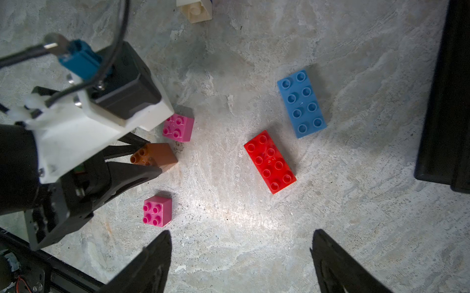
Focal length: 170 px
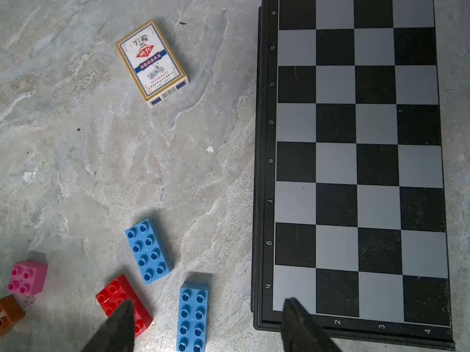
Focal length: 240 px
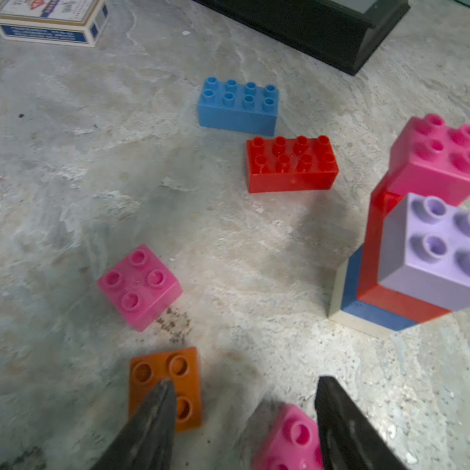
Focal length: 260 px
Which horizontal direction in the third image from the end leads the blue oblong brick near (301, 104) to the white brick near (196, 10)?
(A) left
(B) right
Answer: A
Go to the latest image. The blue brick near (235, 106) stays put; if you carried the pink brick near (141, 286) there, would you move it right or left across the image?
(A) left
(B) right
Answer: B
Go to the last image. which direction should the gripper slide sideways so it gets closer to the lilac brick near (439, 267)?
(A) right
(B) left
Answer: A
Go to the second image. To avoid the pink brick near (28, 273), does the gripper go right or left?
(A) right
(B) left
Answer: A
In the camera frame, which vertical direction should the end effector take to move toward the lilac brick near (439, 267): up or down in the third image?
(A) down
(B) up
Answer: B
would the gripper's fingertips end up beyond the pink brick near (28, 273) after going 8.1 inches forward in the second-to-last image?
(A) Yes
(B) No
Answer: A
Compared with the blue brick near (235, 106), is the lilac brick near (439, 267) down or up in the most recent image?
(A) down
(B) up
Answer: A
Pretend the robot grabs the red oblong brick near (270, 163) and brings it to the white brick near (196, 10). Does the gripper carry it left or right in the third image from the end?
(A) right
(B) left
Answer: B
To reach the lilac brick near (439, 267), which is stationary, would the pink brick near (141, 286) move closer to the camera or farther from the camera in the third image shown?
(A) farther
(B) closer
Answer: B
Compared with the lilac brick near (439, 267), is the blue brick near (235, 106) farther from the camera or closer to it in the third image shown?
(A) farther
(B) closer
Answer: A
